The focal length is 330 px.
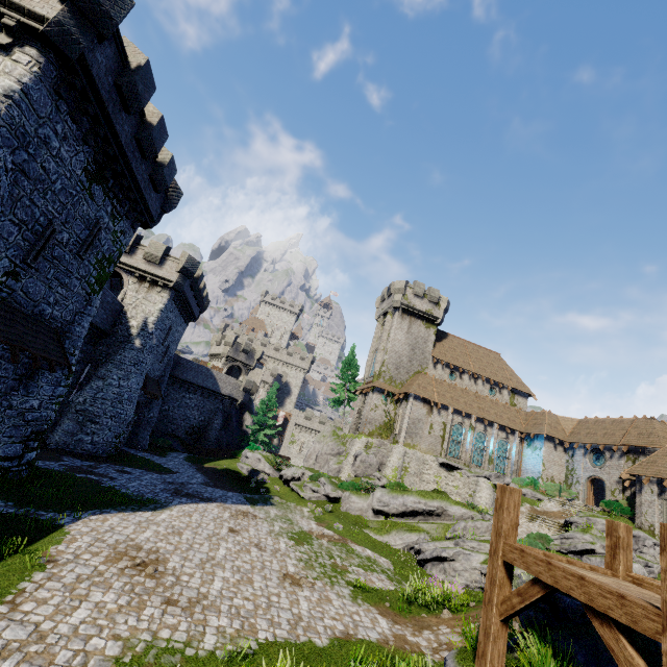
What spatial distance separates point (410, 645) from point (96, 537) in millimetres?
10354

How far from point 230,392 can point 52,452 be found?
25636mm

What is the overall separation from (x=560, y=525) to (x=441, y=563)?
15558mm

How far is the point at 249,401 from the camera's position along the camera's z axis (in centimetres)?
5119

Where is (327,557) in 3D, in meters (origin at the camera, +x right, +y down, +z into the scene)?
(-0.27, 10.70, 15.96)

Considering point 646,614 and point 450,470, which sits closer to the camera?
point 646,614

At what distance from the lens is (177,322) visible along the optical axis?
33.5m

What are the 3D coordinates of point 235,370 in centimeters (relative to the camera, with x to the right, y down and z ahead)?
(-1639, 616, 5550)

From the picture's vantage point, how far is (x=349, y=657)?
27.9 feet

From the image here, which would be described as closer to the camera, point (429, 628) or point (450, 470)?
point (429, 628)

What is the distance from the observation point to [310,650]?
8.26m

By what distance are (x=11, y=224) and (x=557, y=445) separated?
152ft

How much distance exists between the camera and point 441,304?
144 ft

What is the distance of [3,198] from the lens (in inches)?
402

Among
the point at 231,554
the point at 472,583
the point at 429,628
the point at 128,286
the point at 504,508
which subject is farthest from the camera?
the point at 128,286

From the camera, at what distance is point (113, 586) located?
837 cm

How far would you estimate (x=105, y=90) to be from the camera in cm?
1228

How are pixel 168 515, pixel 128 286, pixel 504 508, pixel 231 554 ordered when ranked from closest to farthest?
pixel 504 508 → pixel 231 554 → pixel 168 515 → pixel 128 286

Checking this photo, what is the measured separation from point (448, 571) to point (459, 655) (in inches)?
509

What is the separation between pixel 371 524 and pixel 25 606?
2090 centimetres

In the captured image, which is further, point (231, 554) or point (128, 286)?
point (128, 286)

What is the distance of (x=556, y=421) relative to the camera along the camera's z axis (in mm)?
38531

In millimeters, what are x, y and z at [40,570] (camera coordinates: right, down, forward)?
(-7141, 5771, 8117)
